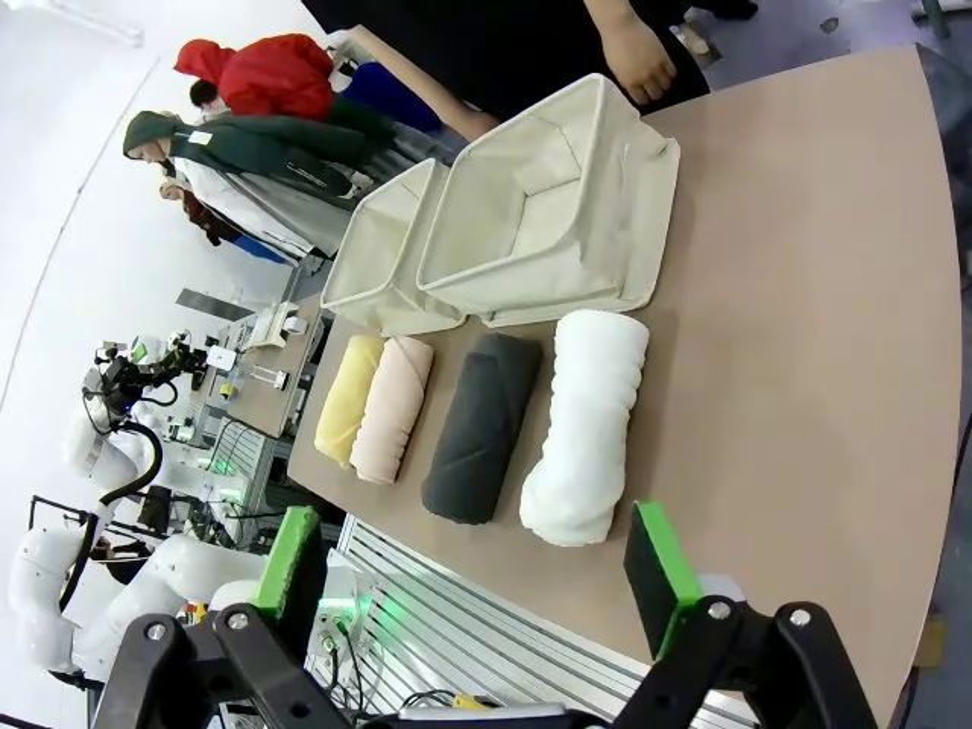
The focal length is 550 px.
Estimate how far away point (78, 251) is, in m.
3.615
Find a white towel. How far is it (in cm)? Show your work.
Pixel: (585, 422)
Endpoints: (560, 546), (610, 313)
Span in the image = √((610 - 560)² + (546 - 313)²) = 238 px
Physical span ≈ 20.8 cm
Distance = focal length · physical span / span in the image = 550 · 20.8 / 238 = 48.1 cm
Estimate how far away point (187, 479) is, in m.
2.226
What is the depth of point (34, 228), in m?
3.341
